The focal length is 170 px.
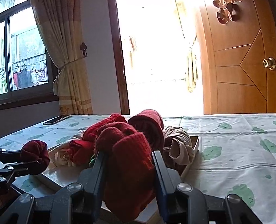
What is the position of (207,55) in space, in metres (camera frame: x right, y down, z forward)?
(0.571, -0.462, 1.226)

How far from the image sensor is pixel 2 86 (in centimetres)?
130.5

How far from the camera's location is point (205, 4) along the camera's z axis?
1018 millimetres

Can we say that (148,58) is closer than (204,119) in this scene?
No

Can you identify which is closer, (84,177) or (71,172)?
(84,177)

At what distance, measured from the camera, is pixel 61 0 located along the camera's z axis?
1.00 metres

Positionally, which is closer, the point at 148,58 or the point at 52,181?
the point at 52,181

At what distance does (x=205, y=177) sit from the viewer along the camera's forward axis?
0.788 ft

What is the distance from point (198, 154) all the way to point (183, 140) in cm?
9.6

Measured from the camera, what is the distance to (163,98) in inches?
99.18

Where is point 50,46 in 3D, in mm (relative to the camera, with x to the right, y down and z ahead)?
(-665, -509, 1081)

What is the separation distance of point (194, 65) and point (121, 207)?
2574mm

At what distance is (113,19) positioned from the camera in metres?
1.16

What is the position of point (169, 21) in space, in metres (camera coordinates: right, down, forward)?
(0.503, -1.391, 2.266)

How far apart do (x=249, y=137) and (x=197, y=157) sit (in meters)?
0.17

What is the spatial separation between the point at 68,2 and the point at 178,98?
6.608 feet

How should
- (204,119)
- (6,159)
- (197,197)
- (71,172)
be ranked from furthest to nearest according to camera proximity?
(204,119) > (71,172) > (6,159) > (197,197)

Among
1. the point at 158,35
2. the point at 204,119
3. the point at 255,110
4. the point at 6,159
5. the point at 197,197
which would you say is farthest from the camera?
the point at 158,35

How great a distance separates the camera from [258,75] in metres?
0.71

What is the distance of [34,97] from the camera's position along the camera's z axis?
1.23m

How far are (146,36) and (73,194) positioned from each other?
253.4cm

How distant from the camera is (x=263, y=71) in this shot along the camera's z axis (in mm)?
667

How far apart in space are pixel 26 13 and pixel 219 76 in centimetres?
180.3
